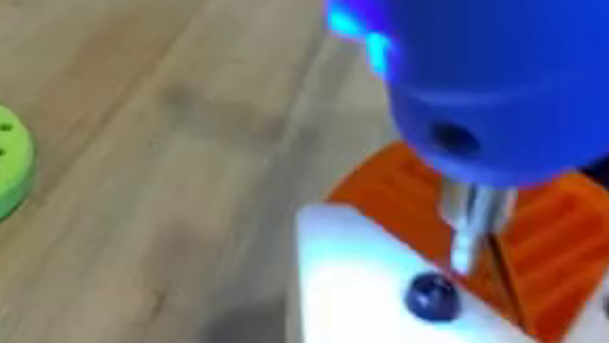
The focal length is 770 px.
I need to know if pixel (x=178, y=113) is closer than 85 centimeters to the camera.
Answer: Yes.
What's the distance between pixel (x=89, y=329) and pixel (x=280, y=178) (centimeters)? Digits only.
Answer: 14.0
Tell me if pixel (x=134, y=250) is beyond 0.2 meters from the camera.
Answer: Yes.
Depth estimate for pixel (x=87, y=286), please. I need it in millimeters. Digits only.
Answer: 340
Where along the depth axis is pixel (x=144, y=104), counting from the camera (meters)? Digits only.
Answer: 0.444
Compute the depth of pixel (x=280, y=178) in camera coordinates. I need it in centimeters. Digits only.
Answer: 42.4
